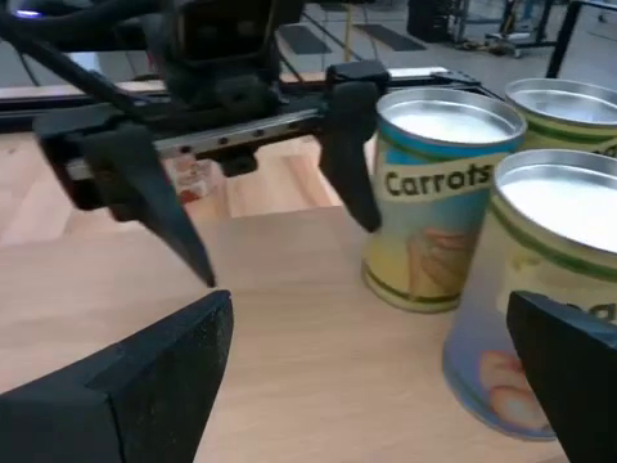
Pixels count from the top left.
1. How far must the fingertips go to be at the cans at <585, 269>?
5.8 centimetres.
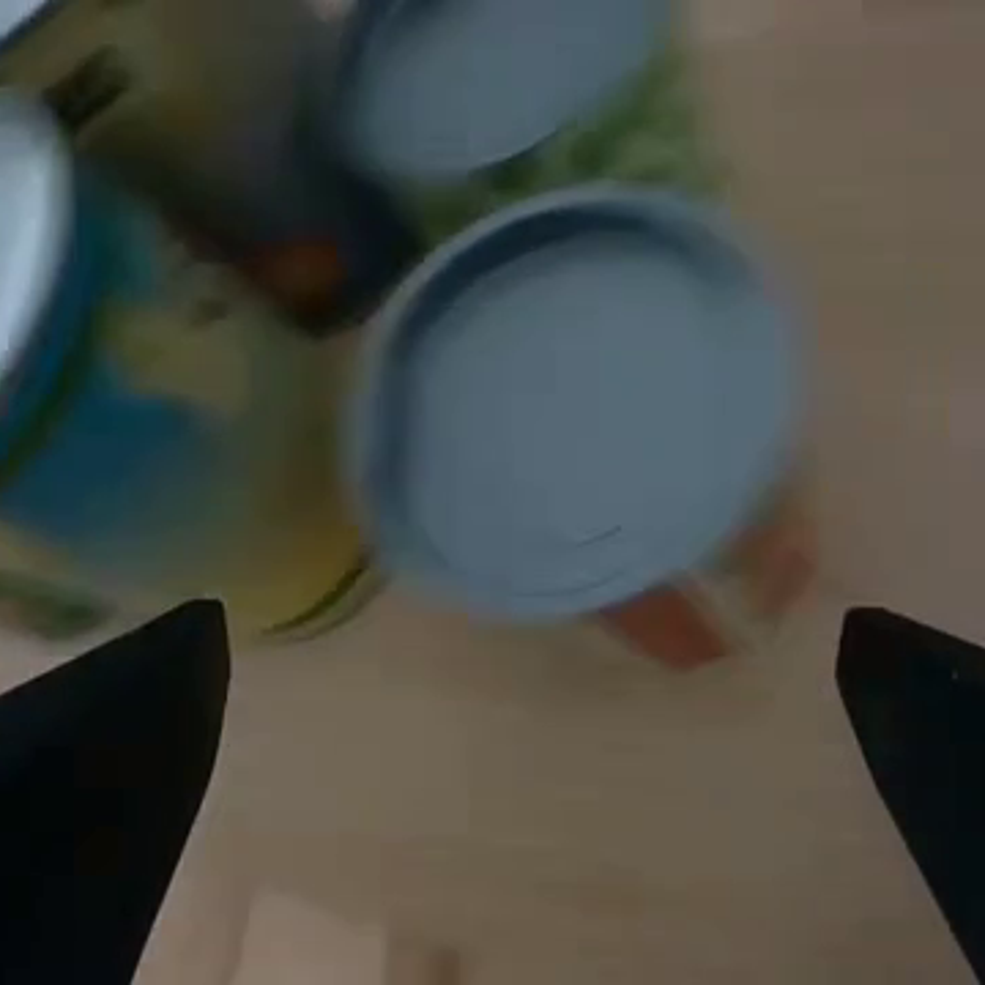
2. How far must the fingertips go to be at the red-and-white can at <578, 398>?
3.8 centimetres.
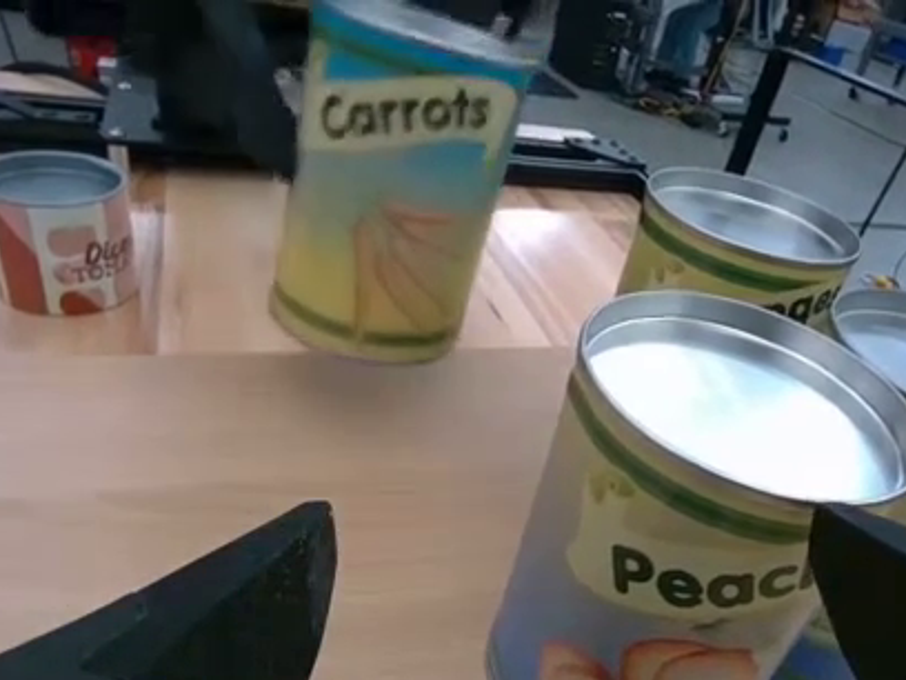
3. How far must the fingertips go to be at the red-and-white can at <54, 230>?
31.9 centimetres.
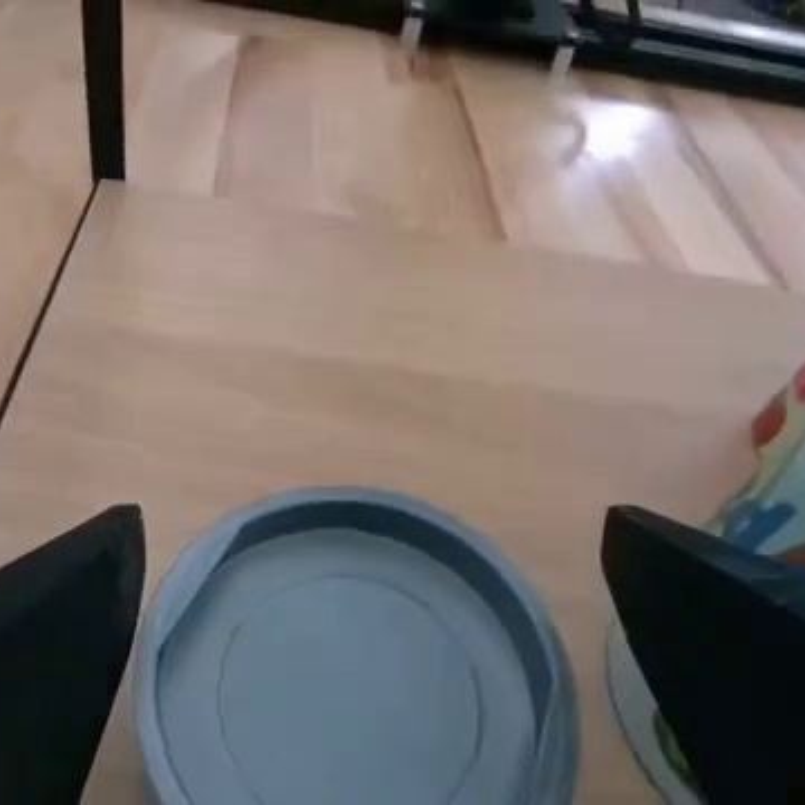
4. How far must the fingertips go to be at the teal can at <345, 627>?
1.8 centimetres.
